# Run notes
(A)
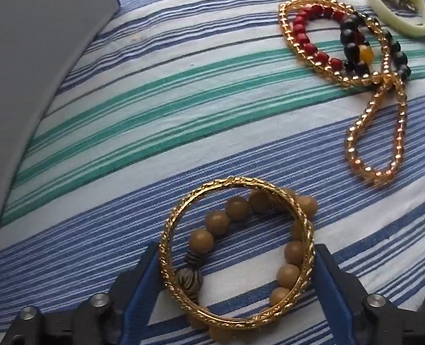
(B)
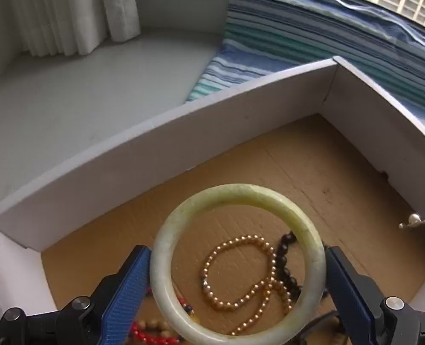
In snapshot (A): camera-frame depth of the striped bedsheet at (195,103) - 15.0 centimetres
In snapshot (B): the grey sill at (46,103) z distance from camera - 39.2 centimetres
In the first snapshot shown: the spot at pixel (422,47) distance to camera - 16.0 centimetres
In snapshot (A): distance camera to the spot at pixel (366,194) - 12.9 centimetres
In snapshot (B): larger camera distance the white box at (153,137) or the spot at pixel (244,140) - The spot at pixel (244,140)
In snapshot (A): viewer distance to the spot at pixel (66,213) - 13.5 centimetres
